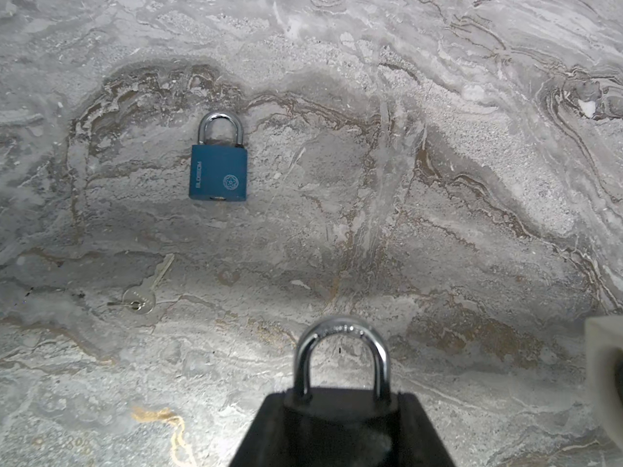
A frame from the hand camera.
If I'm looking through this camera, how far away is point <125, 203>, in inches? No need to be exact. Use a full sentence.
From where the picture was taken, point <125, 203> is about 9 inches away.
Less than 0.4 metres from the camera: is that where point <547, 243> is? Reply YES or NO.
YES
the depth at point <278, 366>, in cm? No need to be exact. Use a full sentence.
Point <278, 366> sits 23 centimetres from the camera.
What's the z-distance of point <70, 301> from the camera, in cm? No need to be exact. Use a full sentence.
Point <70, 301> appears at a camera distance of 22 centimetres.
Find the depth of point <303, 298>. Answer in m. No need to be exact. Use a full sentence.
Measured from the camera, point <303, 298> is 0.24 metres away.
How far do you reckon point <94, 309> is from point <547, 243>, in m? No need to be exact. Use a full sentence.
The 3D distance between point <94, 309> and point <547, 243> comes to 0.36 metres.
